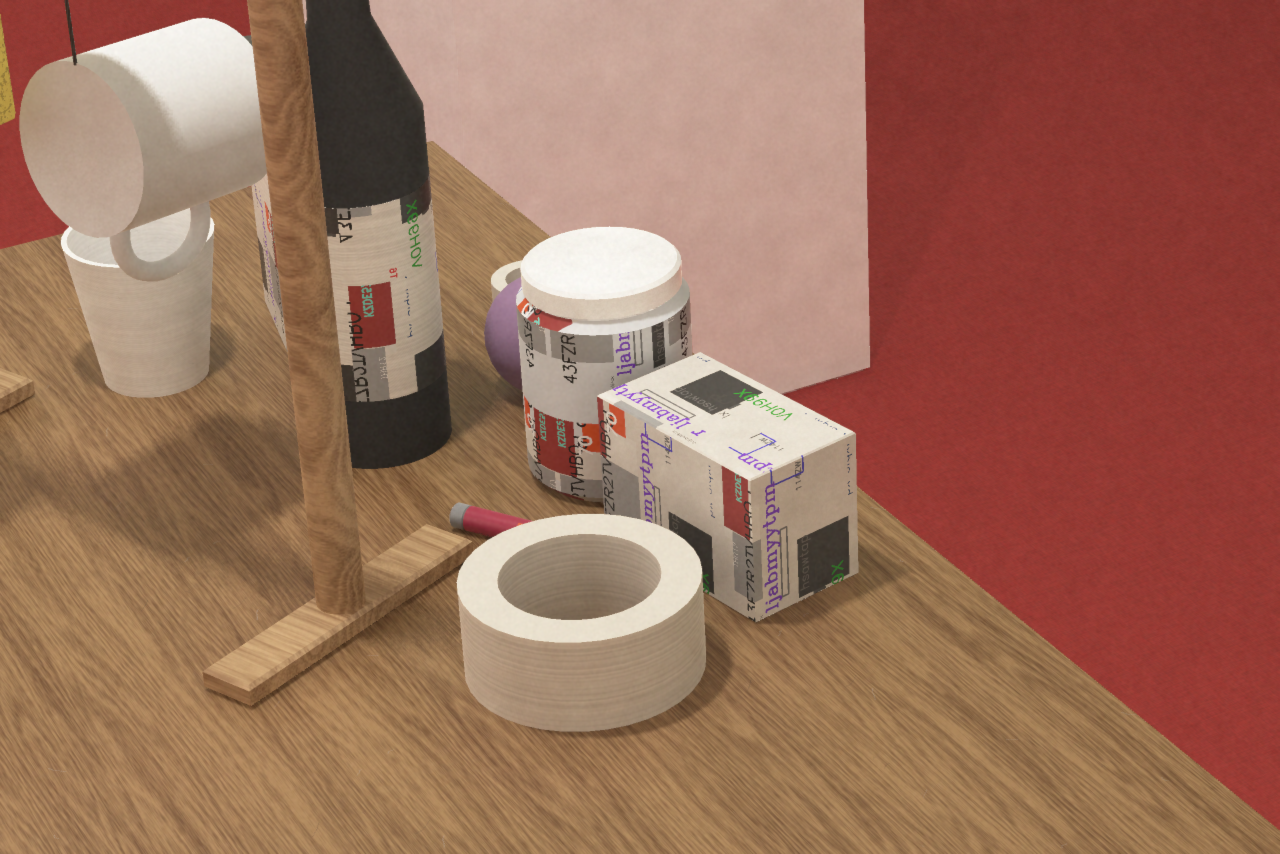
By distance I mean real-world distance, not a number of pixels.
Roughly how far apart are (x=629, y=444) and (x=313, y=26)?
0.260m

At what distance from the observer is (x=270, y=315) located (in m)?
1.857

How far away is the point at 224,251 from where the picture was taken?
1.935 meters

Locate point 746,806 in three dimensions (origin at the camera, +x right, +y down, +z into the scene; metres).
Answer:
(0.046, 0.166, 1.414)

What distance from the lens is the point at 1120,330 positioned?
3.230m

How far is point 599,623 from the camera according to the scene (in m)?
1.460

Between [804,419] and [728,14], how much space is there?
142.7cm

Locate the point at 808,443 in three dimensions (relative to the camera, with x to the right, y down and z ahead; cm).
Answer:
(8.0, 0.8, 153.2)

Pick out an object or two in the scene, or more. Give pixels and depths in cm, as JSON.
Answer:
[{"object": "cup", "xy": [145, 316], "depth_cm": 174.4}, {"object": "mug", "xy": [145, 135], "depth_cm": 150.4}]

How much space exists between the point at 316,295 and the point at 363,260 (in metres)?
0.171

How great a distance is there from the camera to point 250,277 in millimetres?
1902

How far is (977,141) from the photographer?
365.0 cm

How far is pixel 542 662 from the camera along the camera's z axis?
145.6cm

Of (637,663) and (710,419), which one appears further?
(710,419)

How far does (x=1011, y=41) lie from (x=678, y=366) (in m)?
2.374

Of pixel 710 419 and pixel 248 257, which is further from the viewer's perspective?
pixel 248 257

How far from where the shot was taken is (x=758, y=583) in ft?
5.034

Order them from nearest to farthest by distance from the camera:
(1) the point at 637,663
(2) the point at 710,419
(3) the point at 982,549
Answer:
(1) the point at 637,663 → (2) the point at 710,419 → (3) the point at 982,549
